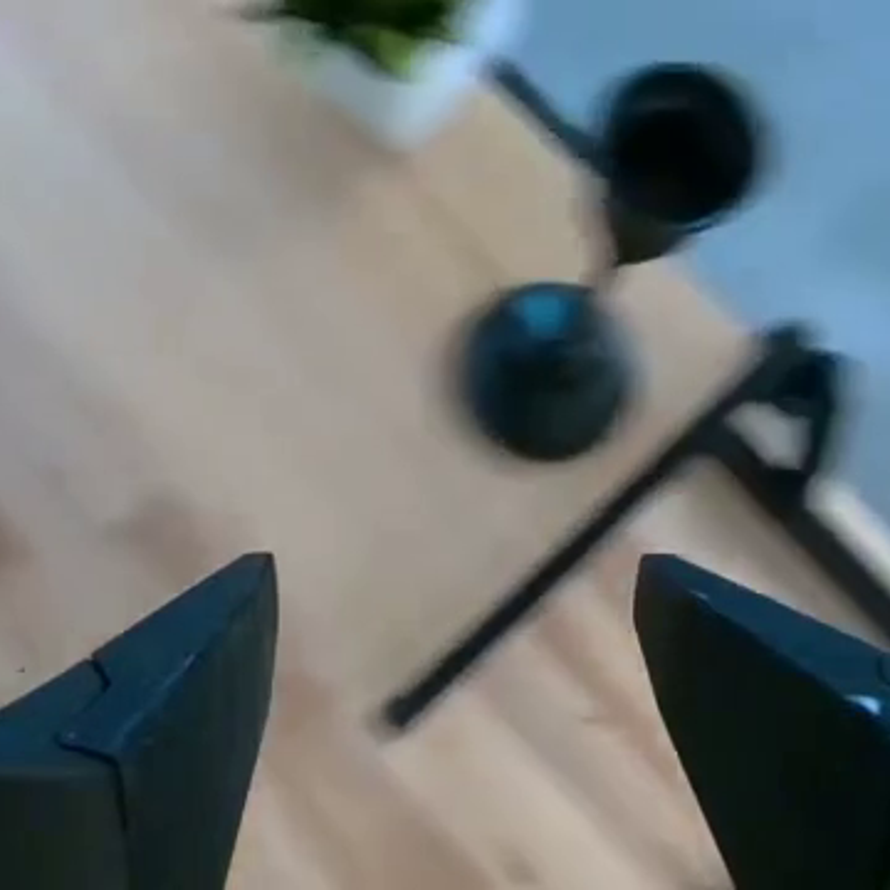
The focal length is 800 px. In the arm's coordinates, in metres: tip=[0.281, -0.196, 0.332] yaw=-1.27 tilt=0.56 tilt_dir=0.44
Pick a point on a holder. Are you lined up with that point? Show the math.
Holder: at (550, 369)
Spot straight below the gripper: (471, 598)
Error right in the image ~ 0.030 m
Error up in the image ~ 0.084 m
Image right, in the arm's axes = (cos(yaw), sin(yaw)) = (cos(-1.27), sin(-1.27)) = (0.296, -0.955)
Image up, in the arm's axes = (-sin(yaw), cos(yaw)) = (0.955, 0.296)
Move = error right * image right + error up * image up = 0.030 * (0.296, -0.955) + 0.084 * (0.955, 0.296) = (0.089, -0.004) m
Goal = tip + move = (0.281, -0.196) + (0.089, -0.004) = (0.370, -0.200) m
Length of the move = sqrt(0.089**2 + (-0.004)**2) = 0.089 m
Lined up (within 0.02 m)? 0.089 >= 0.02, so no
